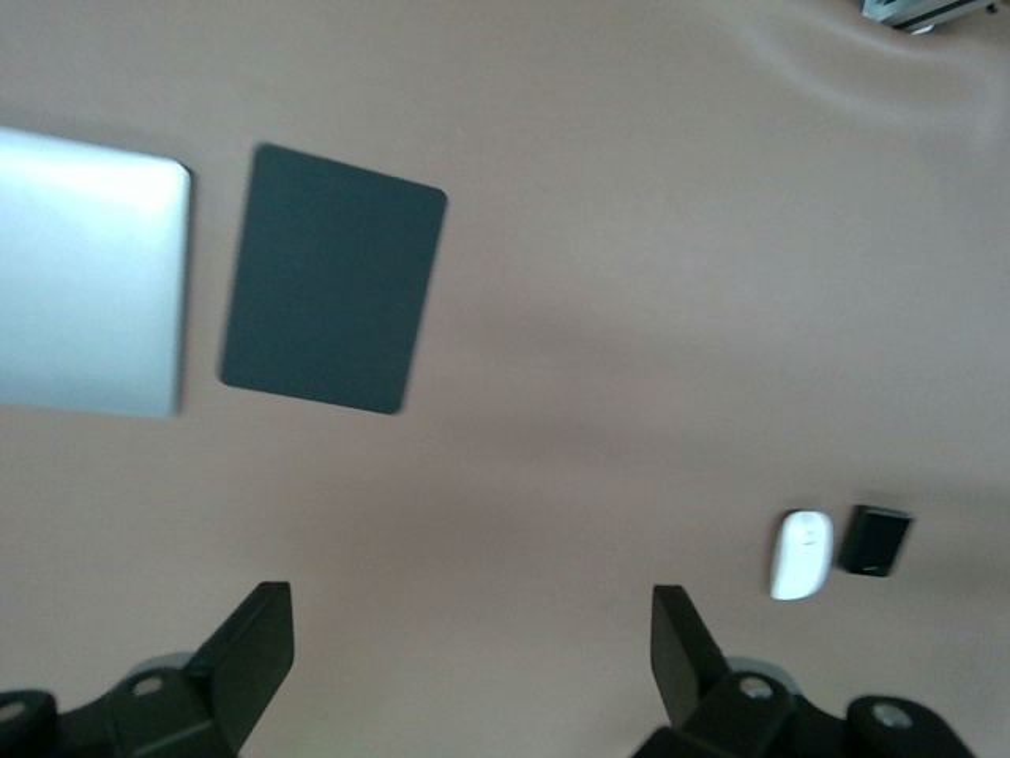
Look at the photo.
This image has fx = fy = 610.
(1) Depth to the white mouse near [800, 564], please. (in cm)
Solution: 70.2 cm
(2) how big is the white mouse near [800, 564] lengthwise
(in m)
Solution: 0.106 m
